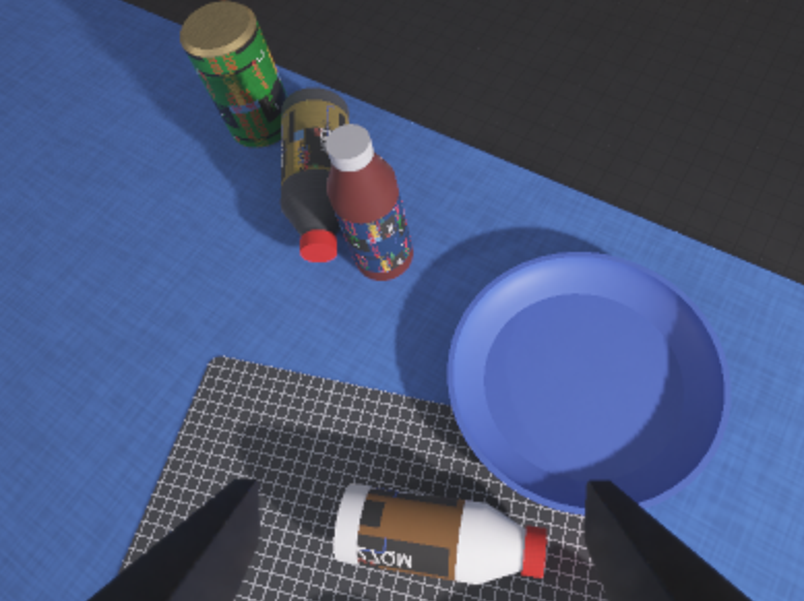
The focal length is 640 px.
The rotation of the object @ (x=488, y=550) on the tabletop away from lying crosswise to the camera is 10 degrees.
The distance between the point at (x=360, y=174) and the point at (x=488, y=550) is 25.7 cm.
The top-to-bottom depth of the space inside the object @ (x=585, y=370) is 2.1 cm.
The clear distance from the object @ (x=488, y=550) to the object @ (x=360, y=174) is 17.3 cm.
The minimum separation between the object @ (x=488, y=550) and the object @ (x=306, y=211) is 18.8 cm.
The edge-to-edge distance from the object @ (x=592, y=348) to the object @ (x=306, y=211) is 11.9 cm.
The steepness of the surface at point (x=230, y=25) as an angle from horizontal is 0 degrees.
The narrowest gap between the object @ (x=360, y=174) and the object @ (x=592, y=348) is 7.2 cm.
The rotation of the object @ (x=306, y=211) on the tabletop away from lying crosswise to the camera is 85 degrees.
